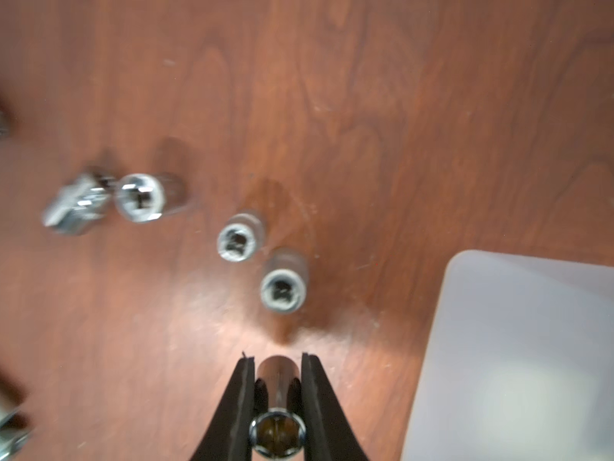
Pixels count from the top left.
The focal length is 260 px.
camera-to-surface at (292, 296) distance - 97 millimetres
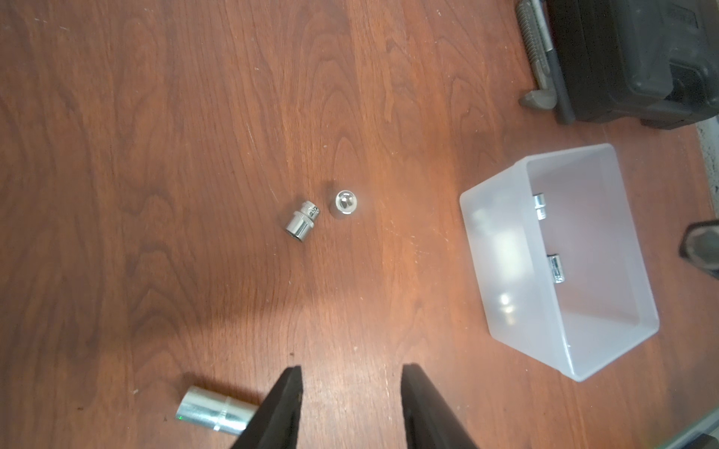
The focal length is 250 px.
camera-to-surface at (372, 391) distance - 194 millimetres
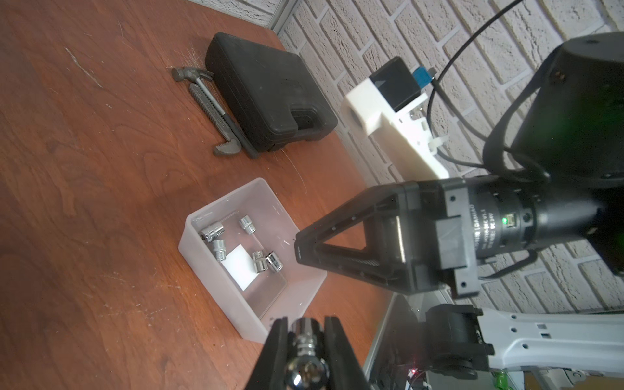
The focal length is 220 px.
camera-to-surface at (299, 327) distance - 82 millimetres
